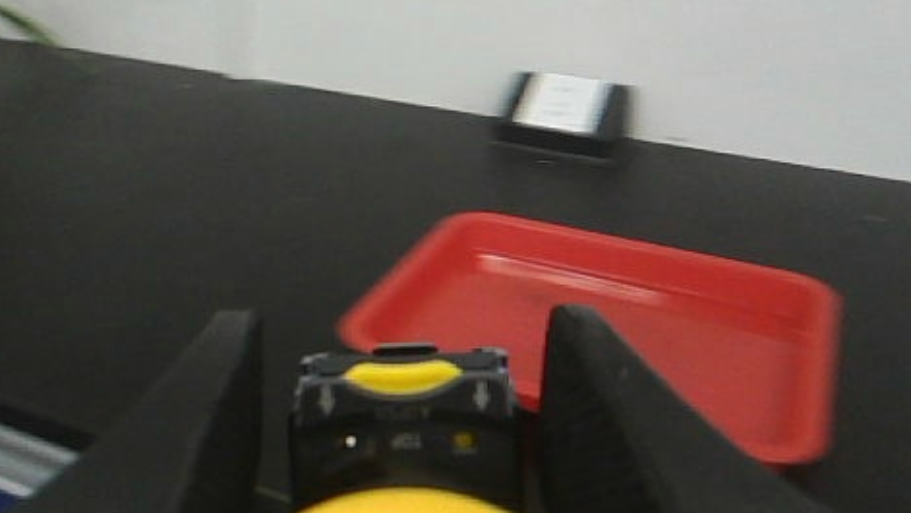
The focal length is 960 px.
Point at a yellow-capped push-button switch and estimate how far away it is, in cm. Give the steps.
Location: (376, 376)
Edge pixels: (347, 379), (459, 376)
Size in pixels = sqrt((459 - 347)^2 + (379 - 376)^2) = 112 px
Actual size: about 1.3 cm
Distance = focal length * actual size / size in pixels = 960 * 1.3 / 112 = 11.1 cm
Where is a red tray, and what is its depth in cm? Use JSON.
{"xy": [741, 335], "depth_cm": 76.1}
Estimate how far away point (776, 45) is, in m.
1.09
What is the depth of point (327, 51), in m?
1.36
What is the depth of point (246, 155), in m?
1.12
